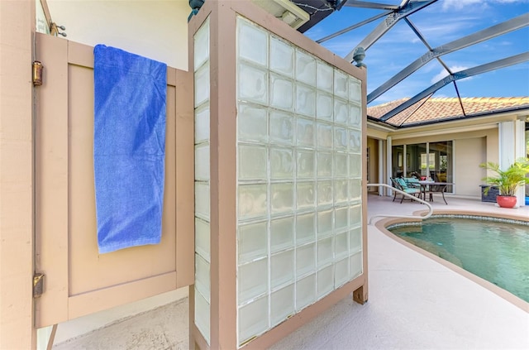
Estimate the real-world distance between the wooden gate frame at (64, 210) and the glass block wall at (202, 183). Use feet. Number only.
2.1
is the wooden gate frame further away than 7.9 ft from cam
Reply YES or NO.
NO
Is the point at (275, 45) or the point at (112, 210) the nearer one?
point at (112, 210)
